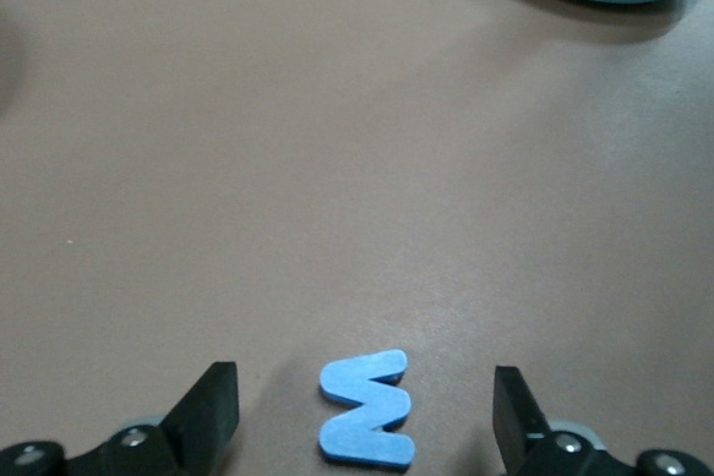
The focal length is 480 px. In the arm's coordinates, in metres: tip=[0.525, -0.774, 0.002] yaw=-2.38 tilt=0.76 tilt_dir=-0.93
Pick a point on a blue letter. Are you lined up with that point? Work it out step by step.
Blue letter: pixel (355, 436)
Going straight down, the gripper lands at: (365, 391)
Error right in the image ≈ -0.003 m
Error up in the image ≈ -0.015 m
Image right, in the arm's axes = (cos(yaw), sin(yaw)) = (cos(-2.38), sin(-2.38)) = (-0.724, -0.690)
Image up, in the arm's axes = (-sin(yaw), cos(yaw)) = (0.690, -0.724)
Move = error right × image right + error up × image up = -0.003 × (-0.724, -0.690) + (-0.015) × (0.690, -0.724) = (-0.008, 0.013) m
Target = tip + move = (0.525, -0.774) + (-0.008, 0.013) = (0.517, -0.761) m
Length of the move = √((-0.008)² + 0.013²) = 0.015 m
Lined up (within 0.02 m)? 0.015 < 0.02, so yes
